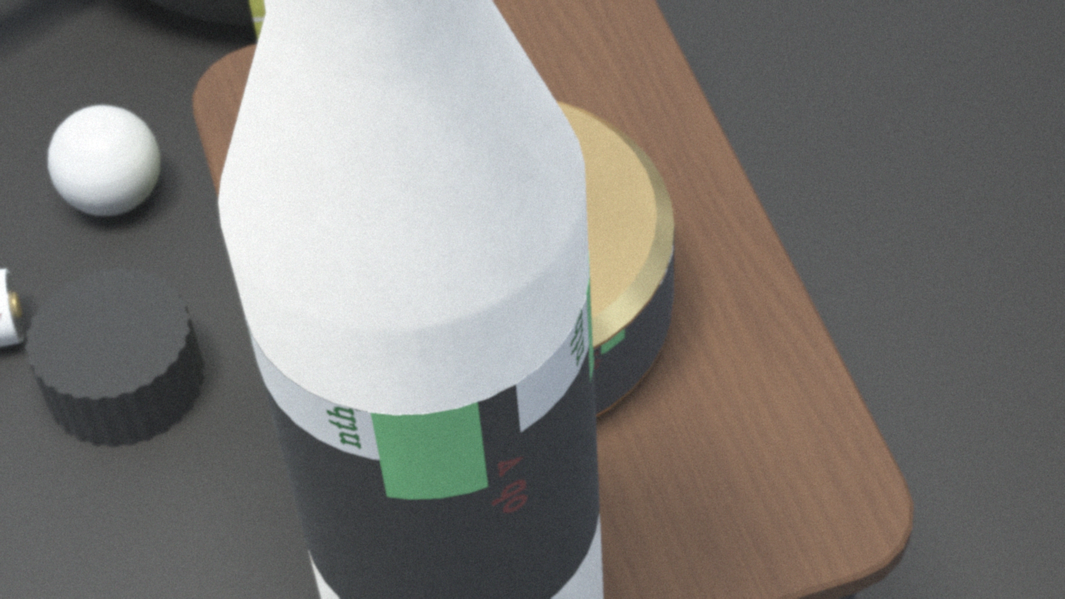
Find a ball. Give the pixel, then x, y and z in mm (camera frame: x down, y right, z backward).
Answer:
[104, 160], at (-49, -151, -697)

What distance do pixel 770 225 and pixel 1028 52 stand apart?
0.30 metres

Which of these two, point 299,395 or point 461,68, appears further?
point 299,395

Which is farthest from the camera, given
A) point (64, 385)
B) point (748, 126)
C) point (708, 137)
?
point (748, 126)

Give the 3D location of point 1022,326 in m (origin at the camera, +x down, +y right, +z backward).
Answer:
(0.009, 0.168, -0.675)

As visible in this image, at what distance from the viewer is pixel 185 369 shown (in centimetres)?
66.0

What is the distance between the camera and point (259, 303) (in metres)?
0.32

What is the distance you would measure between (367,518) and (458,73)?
9.8 centimetres

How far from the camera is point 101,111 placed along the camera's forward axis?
0.71 metres

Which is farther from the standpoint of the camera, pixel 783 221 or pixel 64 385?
pixel 783 221

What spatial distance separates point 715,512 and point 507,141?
16.7 centimetres

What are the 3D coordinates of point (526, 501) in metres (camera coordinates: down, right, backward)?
(0.036, -0.001, -0.352)

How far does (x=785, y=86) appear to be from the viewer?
0.75 meters

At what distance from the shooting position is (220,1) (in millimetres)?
757

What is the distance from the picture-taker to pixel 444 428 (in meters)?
0.33

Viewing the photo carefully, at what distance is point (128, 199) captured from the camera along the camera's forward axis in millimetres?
708

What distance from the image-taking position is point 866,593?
24.19 inches

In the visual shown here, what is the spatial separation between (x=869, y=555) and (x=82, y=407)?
307 millimetres
